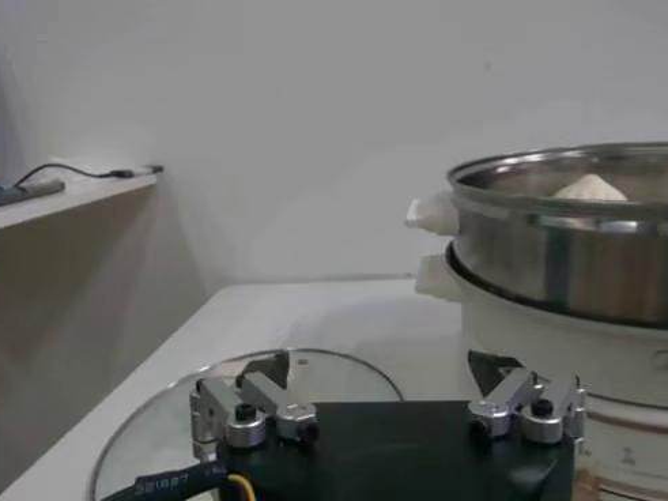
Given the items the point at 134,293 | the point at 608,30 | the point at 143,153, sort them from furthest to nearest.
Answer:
1. the point at 134,293
2. the point at 143,153
3. the point at 608,30

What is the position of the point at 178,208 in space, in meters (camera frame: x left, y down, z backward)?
(0.273, -0.073, -0.805)

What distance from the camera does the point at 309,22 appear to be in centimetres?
67.3

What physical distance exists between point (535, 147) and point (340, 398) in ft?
1.549

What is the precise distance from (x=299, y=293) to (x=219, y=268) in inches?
6.90

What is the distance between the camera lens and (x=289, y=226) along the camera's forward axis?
0.776 metres

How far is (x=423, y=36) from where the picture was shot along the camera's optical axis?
2.121ft

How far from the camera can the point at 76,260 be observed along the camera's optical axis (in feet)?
2.859

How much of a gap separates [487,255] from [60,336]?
36.31 inches

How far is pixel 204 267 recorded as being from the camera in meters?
0.829

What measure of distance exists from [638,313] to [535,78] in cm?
49.4

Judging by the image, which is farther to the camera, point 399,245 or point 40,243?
point 40,243

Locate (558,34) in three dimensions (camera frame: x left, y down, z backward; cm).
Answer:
(-31.5, -30.2, -60.9)

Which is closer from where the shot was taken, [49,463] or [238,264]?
[49,463]

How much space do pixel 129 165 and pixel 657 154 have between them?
2.547 ft

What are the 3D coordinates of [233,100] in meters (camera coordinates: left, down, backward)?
(0.162, -0.242, -0.732)

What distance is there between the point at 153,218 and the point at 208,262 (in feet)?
0.413

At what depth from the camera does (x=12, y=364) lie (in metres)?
0.975

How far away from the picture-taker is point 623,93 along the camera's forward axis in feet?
2.015

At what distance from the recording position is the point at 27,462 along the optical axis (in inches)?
41.62

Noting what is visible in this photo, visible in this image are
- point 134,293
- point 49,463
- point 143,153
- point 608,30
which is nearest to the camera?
point 49,463

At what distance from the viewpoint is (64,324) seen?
3.018ft

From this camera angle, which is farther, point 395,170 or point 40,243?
point 40,243
